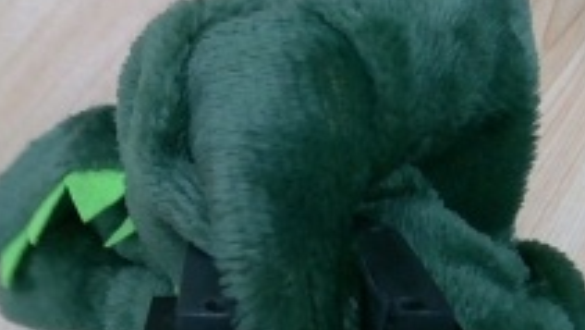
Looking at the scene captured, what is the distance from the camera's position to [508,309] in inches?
3.87

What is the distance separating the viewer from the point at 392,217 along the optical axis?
10.2 centimetres

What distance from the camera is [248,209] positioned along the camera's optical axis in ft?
0.249

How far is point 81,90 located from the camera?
0.231m

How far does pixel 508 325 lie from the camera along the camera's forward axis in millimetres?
97

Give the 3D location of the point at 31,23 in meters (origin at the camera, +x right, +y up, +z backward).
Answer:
(-0.105, 0.057, -0.239)

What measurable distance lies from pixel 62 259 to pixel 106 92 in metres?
0.116

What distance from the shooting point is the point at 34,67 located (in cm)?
23.2

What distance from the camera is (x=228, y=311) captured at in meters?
0.074

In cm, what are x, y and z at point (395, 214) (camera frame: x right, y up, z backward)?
(1.7, -0.8, -10.2)

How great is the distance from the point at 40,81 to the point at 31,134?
0.073 ft

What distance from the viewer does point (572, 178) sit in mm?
242

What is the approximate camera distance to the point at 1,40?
23.5 cm

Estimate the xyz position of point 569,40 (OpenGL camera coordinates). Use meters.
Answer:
(0.111, 0.050, -0.263)
